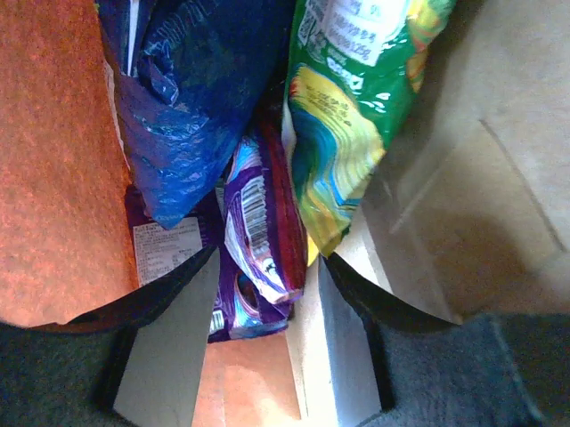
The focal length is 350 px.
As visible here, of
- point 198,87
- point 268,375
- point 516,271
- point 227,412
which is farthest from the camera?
point 268,375

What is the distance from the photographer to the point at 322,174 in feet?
0.399

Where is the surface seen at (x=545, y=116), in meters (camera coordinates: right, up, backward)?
(0.058, 0.021, -0.075)

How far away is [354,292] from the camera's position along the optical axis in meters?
0.094

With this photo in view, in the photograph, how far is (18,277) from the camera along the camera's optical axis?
0.146 m

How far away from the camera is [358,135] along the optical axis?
0.108 meters

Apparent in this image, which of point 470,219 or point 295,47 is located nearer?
point 470,219

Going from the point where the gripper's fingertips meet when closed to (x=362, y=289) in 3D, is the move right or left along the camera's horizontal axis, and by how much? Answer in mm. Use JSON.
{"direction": "right", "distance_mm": 29}

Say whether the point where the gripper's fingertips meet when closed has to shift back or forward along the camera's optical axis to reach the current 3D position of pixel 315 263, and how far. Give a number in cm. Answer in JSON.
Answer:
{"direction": "forward", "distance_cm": 7.7}

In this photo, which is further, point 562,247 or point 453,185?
point 453,185

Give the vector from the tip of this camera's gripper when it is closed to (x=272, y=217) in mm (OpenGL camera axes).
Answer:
(2, 17, -2)

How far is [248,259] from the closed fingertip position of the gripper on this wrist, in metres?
0.015

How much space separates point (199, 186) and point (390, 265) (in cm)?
9.2

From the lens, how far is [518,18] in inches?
3.16

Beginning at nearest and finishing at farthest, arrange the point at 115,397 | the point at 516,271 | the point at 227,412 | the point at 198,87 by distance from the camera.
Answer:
the point at 115,397 → the point at 516,271 → the point at 198,87 → the point at 227,412

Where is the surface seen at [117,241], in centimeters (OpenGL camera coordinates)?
(-11.8, -2.2, -24.6)

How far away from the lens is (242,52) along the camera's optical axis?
0.387 feet

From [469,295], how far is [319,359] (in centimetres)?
14.9

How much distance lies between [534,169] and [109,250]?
235 mm

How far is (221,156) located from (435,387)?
127 mm

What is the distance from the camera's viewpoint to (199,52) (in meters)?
0.106

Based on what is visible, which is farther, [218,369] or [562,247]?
[218,369]

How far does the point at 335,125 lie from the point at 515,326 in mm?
92

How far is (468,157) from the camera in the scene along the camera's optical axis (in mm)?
97

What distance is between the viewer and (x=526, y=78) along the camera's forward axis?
7.9 cm

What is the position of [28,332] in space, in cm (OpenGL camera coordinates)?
(-3.0, -1.4, -4.0)

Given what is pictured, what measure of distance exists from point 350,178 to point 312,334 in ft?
0.509
